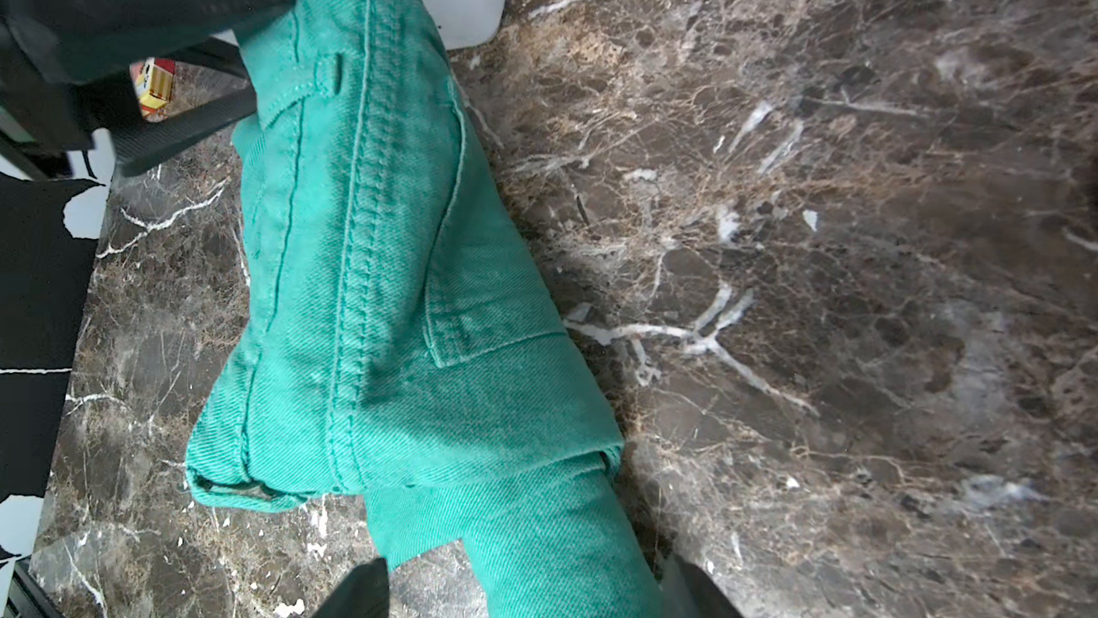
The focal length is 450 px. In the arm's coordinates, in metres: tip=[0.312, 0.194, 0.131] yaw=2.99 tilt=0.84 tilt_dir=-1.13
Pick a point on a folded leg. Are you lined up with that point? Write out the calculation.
Folded leg: pixel (566, 605)
Going straight down, the gripper lands at: (666, 499)
Offset right in the image ≈ -0.022 m
Offset up in the image ≈ -0.028 m
Image right, in the arm's axes = (cos(yaw), sin(yaw)) = (cos(2.99), sin(2.99)) = (-0.989, 0.151)
Image up, in the arm's axes = (-sin(yaw), cos(yaw)) = (-0.151, -0.989)
Move = offset right × image right + offset up × image up = -0.022 × (-0.989, 0.151) + (-0.028) × (-0.151, -0.989) = (0.026, 0.024) m
Goal = tip + move = (0.312, 0.194) + (0.026, 0.024) = (0.338, 0.218) m
Distance to move = √(0.026² + 0.024²) = 0.035 m
Lined up (within 0.02 m)? 0.035 ≥ 0.02, so no
